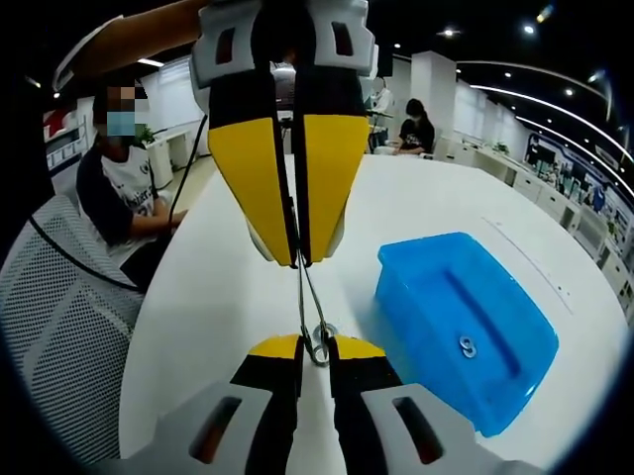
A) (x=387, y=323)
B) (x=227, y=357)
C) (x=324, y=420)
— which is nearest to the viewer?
(x=324, y=420)

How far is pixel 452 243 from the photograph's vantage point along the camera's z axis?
0.19 meters

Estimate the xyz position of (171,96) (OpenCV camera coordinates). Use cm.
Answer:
(-304.8, -302.3, 272.2)

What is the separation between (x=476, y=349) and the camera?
129mm

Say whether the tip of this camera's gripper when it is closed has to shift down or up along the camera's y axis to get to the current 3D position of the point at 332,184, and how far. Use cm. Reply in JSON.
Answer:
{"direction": "up", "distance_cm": 7.8}

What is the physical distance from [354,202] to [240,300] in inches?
9.81

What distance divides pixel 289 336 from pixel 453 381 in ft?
0.33

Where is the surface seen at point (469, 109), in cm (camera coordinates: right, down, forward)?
(366.2, -324.6, 334.1)

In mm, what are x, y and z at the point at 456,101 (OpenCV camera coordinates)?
(3169, -3255, 3234)

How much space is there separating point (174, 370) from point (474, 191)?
71.2cm

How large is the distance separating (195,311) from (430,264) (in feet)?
0.77

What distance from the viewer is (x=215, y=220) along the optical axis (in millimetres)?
295

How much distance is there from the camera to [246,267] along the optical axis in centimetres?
21.4

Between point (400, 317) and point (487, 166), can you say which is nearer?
point (400, 317)

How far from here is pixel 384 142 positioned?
2243mm

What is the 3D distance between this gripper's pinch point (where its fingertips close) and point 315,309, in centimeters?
5.2

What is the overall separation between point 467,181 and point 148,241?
1.11 meters

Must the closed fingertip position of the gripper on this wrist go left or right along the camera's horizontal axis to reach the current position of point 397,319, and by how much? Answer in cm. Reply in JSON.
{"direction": "right", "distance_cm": 5.8}

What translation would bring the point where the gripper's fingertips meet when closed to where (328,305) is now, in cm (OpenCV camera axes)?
(0.4, -0.6, 5.5)

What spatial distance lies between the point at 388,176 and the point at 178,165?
13.764ft

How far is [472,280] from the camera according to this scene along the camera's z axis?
0.18 metres

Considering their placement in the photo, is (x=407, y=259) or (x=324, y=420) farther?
(x=407, y=259)

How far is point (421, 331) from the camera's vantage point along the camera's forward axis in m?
0.12

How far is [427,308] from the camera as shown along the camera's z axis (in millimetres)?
172

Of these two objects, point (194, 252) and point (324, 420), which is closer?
point (324, 420)

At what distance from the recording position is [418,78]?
2.86 meters

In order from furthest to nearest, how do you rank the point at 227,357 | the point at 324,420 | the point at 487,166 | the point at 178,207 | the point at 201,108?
the point at 487,166 > the point at 178,207 > the point at 227,357 > the point at 324,420 > the point at 201,108
